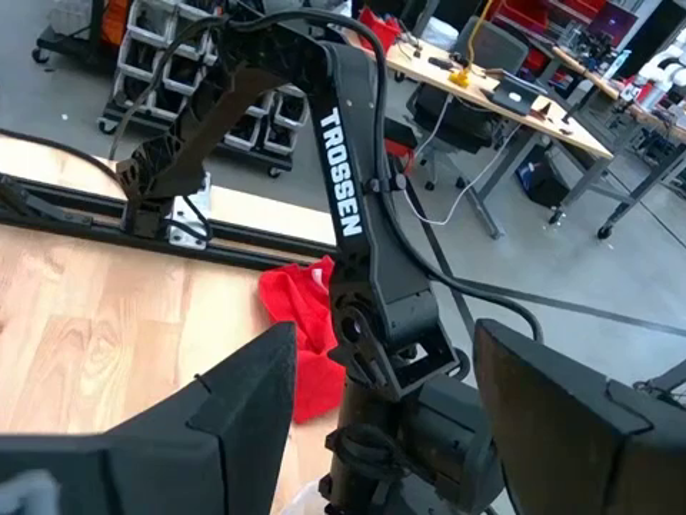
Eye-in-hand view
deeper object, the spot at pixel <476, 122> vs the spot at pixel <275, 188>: the spot at pixel <476, 122>
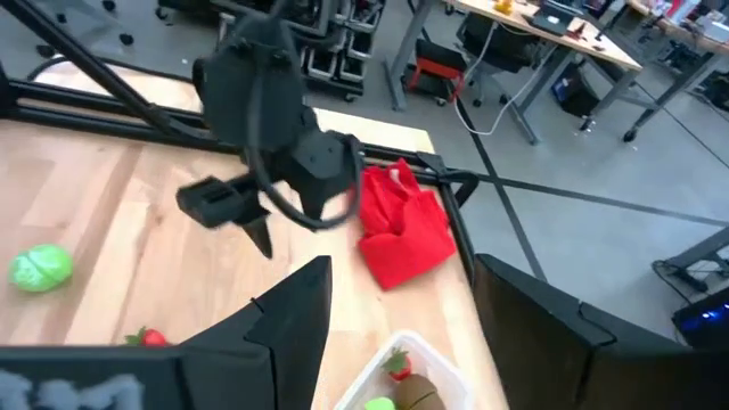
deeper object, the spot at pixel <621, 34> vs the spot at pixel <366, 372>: the spot at pixel <621, 34>
